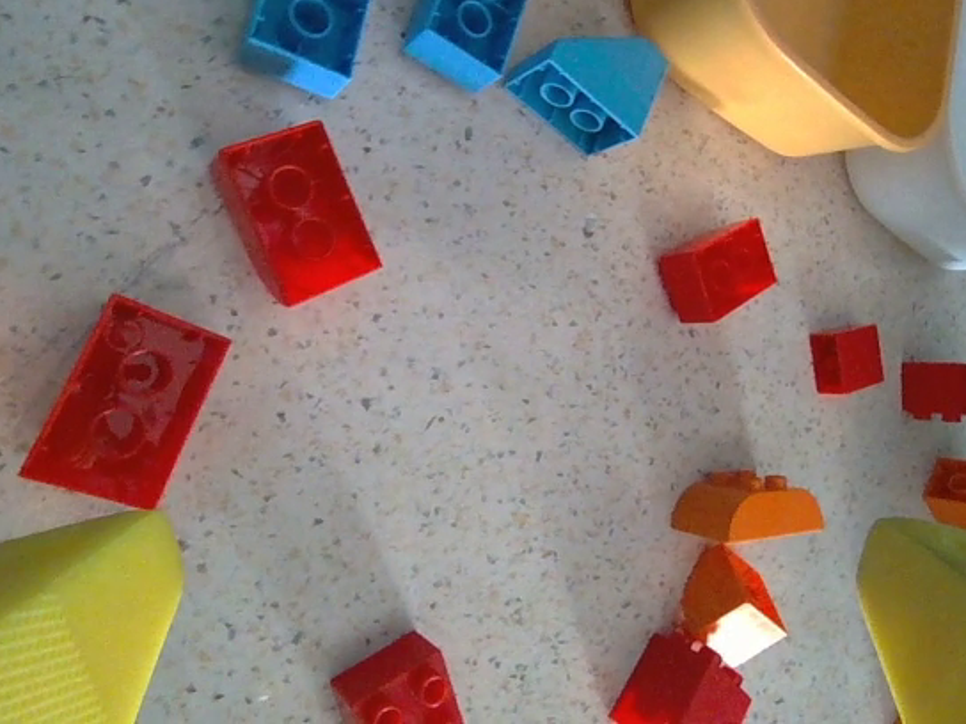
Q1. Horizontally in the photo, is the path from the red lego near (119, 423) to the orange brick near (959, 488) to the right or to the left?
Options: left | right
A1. right

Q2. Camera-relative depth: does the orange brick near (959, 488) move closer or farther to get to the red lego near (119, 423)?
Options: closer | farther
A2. closer

